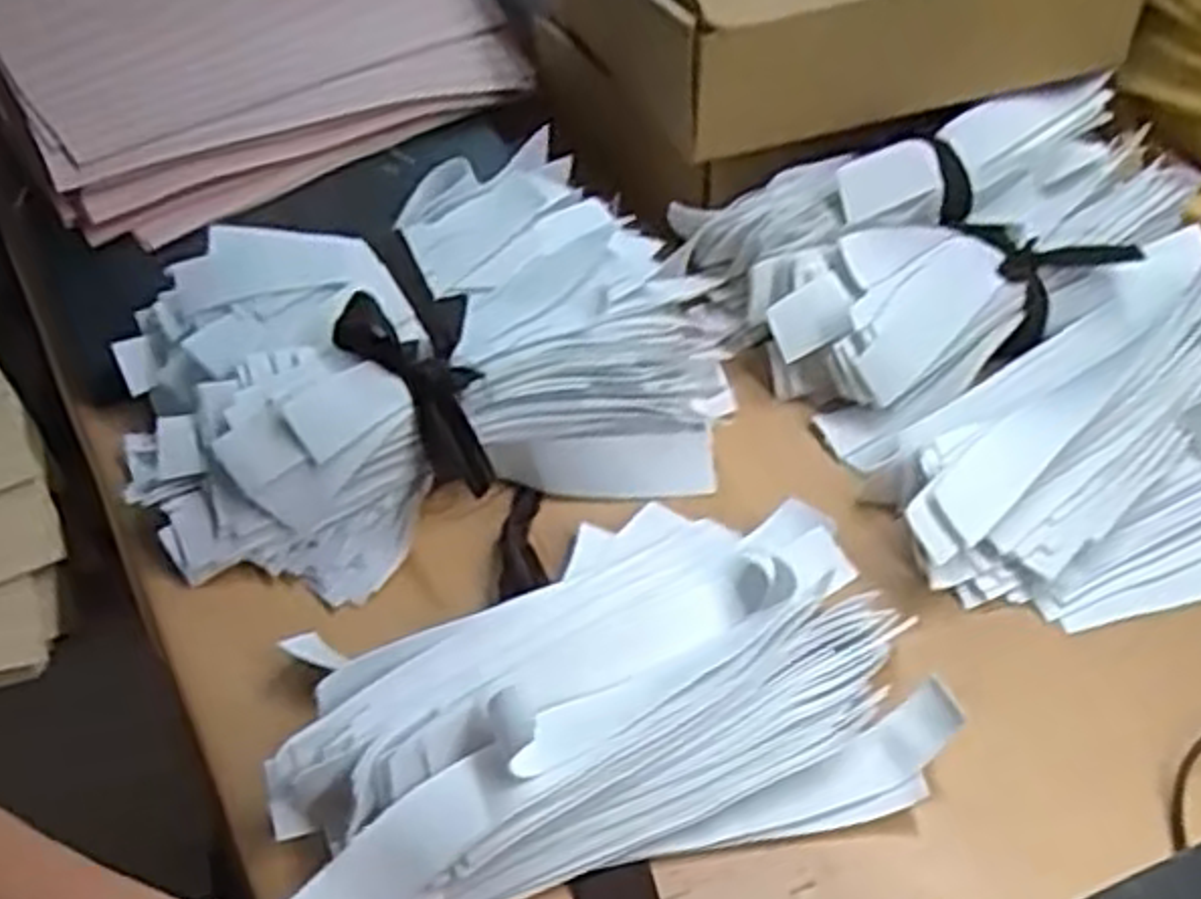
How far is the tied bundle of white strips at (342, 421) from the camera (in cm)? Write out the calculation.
Endpoints: (125, 460), (702, 292)
Real size ≈ 30.8 cm
Size in the image = sqrt((702 - 125)^2 + (460 - 292)^2) = 601 px
Focal length ≈ 1130 px
Distance = focal length * real size / size in the image = 1130 * 30.8 / 601 = 57.9 cm
